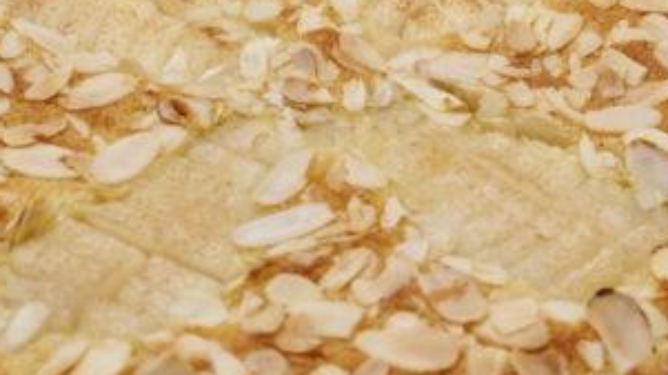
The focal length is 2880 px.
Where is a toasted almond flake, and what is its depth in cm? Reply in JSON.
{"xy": [411, 347], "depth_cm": 49.7}
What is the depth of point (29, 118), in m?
0.536
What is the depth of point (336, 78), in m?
0.546
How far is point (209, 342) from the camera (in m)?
0.498
